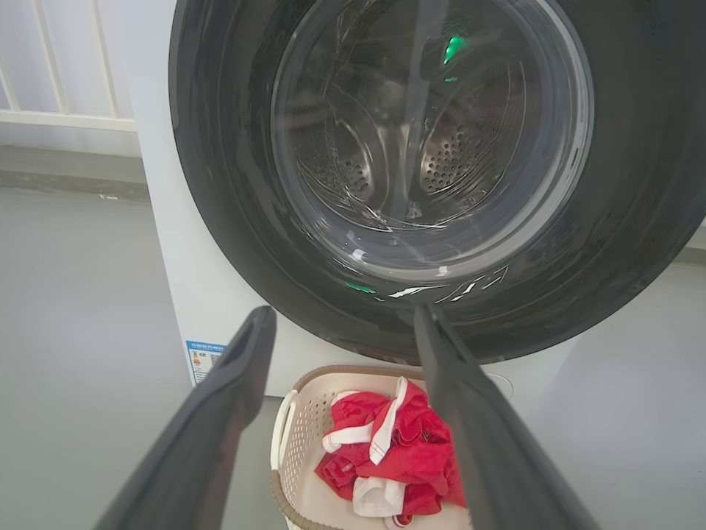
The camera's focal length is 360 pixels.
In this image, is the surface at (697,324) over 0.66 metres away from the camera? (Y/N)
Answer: Y
